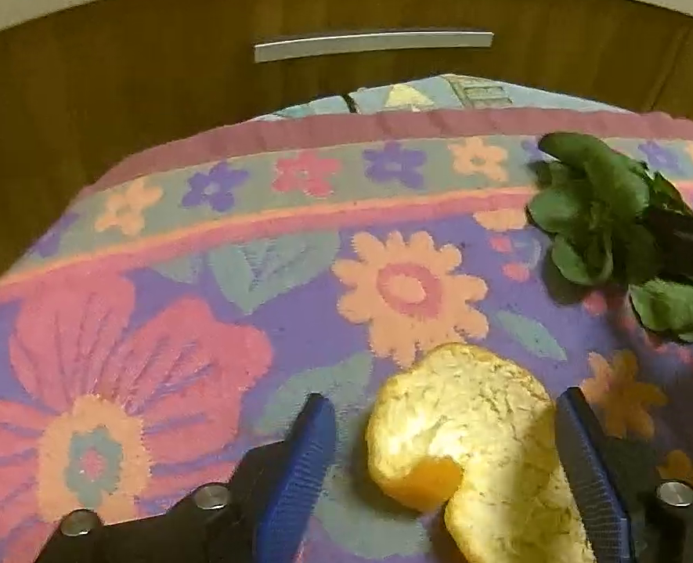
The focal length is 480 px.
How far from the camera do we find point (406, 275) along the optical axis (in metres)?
0.162

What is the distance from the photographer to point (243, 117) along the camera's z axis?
255 mm

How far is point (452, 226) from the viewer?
177 millimetres

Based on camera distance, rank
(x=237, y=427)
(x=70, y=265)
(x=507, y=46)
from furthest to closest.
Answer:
(x=507, y=46) > (x=70, y=265) > (x=237, y=427)

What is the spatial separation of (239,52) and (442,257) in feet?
0.505

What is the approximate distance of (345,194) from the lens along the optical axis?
0.187m

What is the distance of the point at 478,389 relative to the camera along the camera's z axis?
0.375 feet

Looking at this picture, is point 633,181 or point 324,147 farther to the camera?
point 324,147

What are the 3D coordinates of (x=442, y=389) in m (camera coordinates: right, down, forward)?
(0.023, 0.026, 0.114)

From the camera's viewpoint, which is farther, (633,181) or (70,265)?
(70,265)

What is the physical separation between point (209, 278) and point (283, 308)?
0.096ft

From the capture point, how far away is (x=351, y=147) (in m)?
0.206

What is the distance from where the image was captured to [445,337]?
0.481ft

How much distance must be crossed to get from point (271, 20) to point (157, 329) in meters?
0.163

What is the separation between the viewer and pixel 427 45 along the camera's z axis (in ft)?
0.834

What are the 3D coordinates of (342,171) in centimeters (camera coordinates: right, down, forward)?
(-0.2, -4.5, 19.6)

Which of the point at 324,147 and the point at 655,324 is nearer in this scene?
the point at 655,324

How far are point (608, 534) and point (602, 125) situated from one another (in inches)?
9.18

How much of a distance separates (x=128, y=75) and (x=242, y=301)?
5.75 inches

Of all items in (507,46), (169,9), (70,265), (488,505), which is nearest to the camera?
(488,505)

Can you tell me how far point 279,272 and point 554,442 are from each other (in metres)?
0.102

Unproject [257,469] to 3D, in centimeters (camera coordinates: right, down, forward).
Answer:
(-1.9, 3.7, 9.1)

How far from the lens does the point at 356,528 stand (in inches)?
4.37
